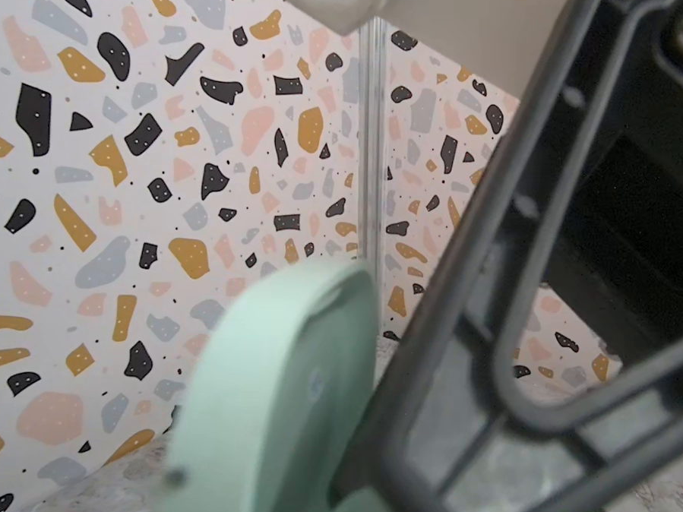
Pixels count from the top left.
Query: Say whether the spot at pixel <9, 115> sits closer to the lens than the spot at pixel <261, 66> does. Yes or no?
Result: yes
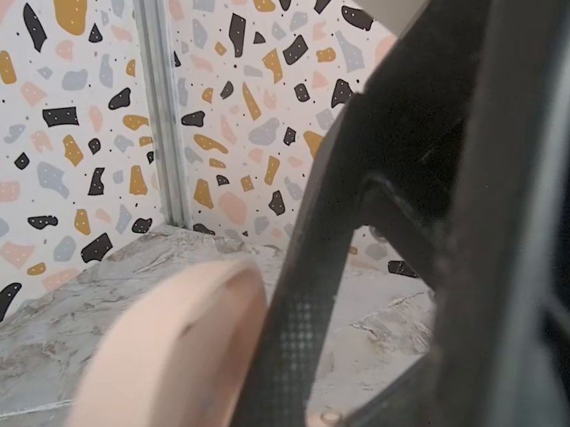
Query: Say whether the spot at pixel <212, 80> sits closer to the lens than the spot at pixel <22, 36> does. Yes or no?
Result: no
